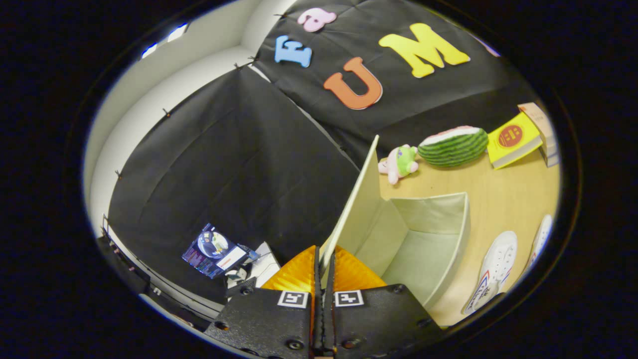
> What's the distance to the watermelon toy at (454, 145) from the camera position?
The image puts the watermelon toy at (454, 145) at a depth of 38.5 cm.
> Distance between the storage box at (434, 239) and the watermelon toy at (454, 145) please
As the crow flies, the storage box at (434, 239) to the watermelon toy at (454, 145) is 35.0 cm.
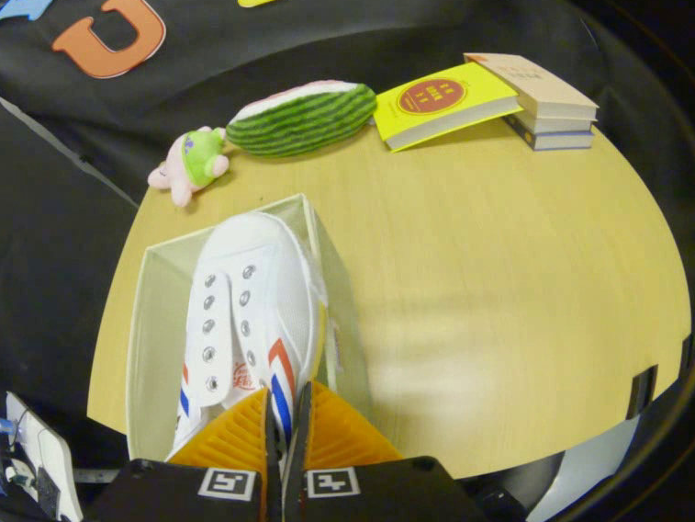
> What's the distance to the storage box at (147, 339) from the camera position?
The image puts the storage box at (147, 339) at a depth of 21.9 cm.
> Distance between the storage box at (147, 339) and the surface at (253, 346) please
As the crow flies, the storage box at (147, 339) to the surface at (253, 346) is 16.9 cm.
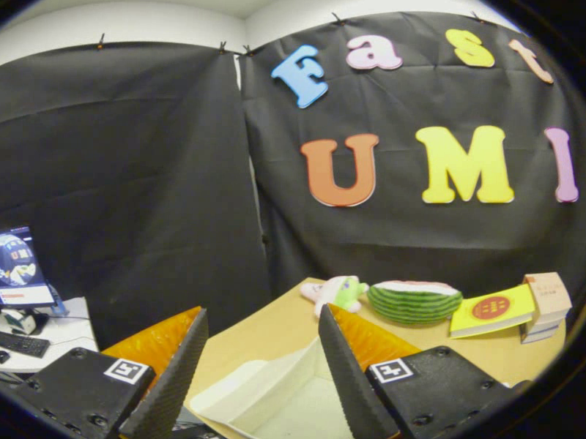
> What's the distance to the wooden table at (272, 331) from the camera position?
The image puts the wooden table at (272, 331) at a depth of 65.7 cm.
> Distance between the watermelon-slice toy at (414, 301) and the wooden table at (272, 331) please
As the crow flies, the watermelon-slice toy at (414, 301) to the wooden table at (272, 331) is 43.5 cm.
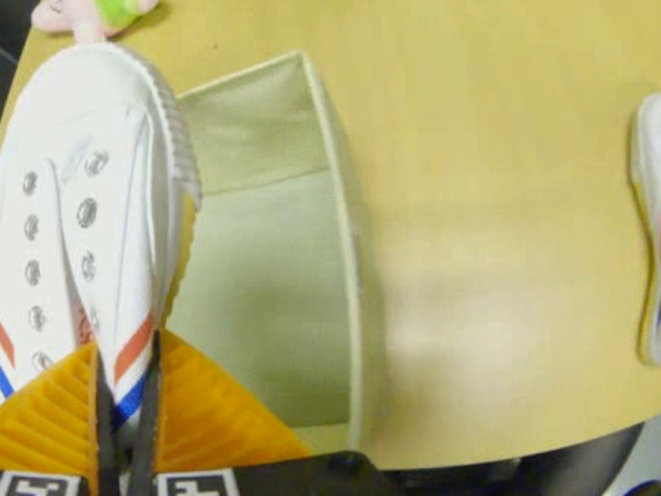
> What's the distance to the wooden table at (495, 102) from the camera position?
The image puts the wooden table at (495, 102) at a depth of 40.8 cm.
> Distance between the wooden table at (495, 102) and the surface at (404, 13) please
As the crow flies, the wooden table at (495, 102) to the surface at (404, 13) is 15.9 cm.
